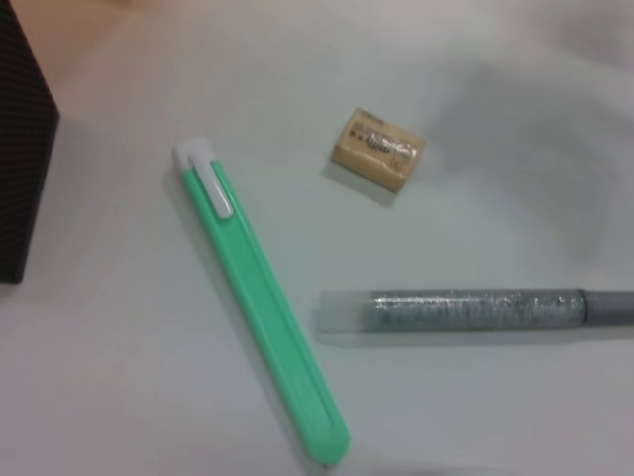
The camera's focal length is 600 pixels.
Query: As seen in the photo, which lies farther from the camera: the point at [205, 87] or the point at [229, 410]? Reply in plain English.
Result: Depth comparison of the point at [205, 87] and the point at [229, 410]: the farther is the point at [205, 87].
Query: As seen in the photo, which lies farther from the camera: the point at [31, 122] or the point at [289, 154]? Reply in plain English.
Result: Depth comparison of the point at [31, 122] and the point at [289, 154]: the farther is the point at [289, 154].
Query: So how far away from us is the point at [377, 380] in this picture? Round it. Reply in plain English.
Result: The camera sees the point at [377, 380] at a depth of 22 cm.
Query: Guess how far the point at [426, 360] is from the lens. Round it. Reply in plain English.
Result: The z-distance from the camera to the point at [426, 360] is 23 cm.
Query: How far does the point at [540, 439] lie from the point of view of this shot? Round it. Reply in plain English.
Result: From where the picture was taken, the point at [540, 439] is about 22 cm away.
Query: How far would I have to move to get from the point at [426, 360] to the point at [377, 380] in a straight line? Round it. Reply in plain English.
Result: A straight line from the point at [426, 360] to the point at [377, 380] would be 2 cm long.
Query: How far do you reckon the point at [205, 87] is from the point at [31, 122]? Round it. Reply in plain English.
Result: The straight-line distance between the point at [205, 87] and the point at [31, 122] is 7 cm.
